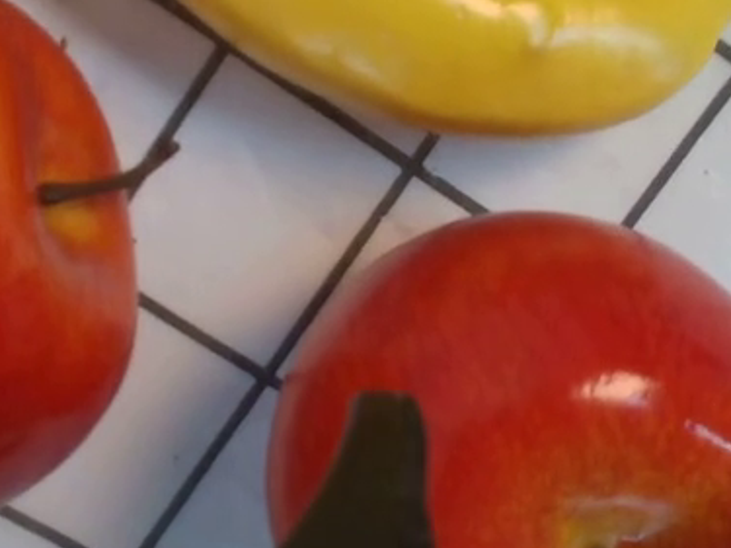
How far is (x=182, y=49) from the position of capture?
0.20 meters

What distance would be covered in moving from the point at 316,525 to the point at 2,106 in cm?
9.1

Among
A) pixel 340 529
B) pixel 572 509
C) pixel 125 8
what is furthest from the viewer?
pixel 125 8

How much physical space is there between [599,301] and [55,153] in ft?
0.26

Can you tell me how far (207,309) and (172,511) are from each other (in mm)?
42

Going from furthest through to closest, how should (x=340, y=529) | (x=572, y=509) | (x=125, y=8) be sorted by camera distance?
(x=125, y=8), (x=572, y=509), (x=340, y=529)

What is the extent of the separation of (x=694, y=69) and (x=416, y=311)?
0.06m

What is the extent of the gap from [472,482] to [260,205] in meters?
0.08

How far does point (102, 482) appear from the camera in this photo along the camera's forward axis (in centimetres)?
22.6

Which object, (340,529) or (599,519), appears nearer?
(340,529)

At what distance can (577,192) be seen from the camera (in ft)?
0.70

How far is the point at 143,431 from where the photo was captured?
0.22 metres

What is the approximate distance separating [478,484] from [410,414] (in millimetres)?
46

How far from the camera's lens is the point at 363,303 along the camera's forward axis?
0.17 meters

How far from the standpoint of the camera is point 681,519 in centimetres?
15.5

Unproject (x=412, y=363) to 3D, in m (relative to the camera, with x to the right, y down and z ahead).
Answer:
(0.006, 0.012, 0.158)

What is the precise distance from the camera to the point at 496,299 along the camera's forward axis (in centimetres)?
16.0

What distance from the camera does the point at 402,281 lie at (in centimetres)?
16.9

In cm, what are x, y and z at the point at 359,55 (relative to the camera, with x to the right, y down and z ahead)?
(-0.1, -3.2, 17.2)

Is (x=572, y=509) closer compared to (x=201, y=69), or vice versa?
(x=572, y=509)

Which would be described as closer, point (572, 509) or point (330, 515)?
point (330, 515)

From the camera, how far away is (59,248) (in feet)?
0.54

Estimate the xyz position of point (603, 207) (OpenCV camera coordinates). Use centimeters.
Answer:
(4.3, -1.2, 21.6)
